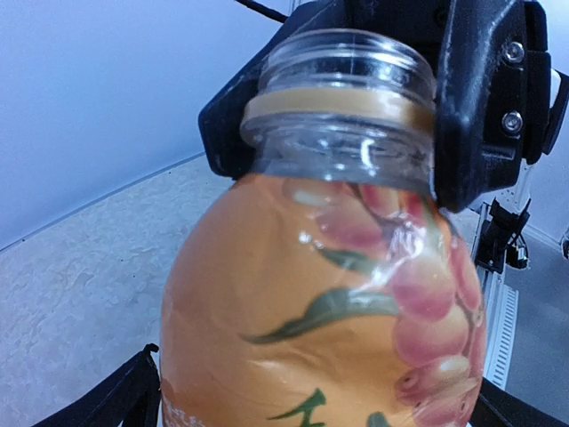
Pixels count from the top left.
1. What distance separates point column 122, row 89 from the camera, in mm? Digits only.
578
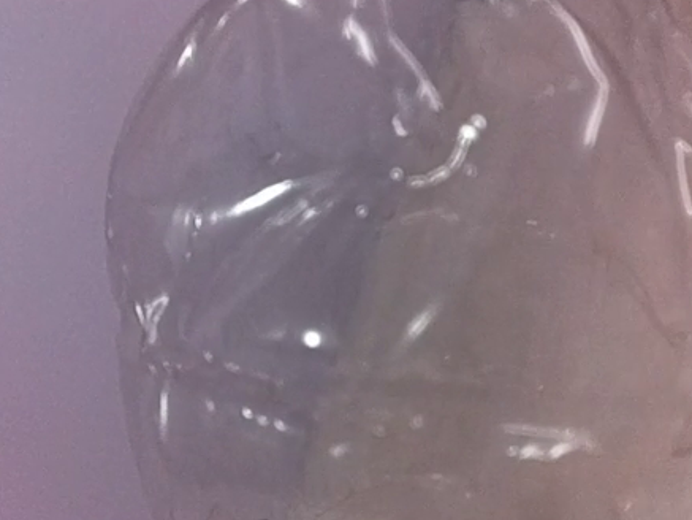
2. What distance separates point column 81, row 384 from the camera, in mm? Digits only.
544
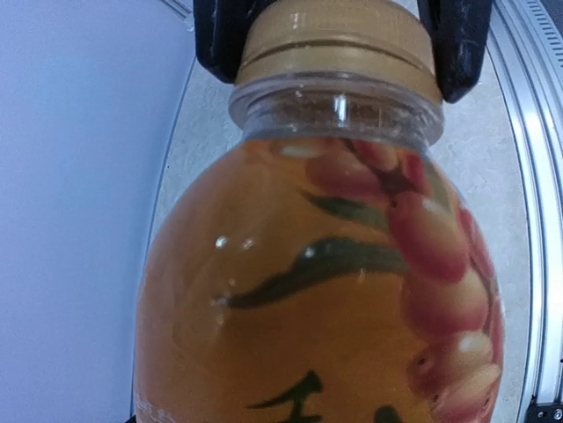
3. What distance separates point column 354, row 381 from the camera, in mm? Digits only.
49
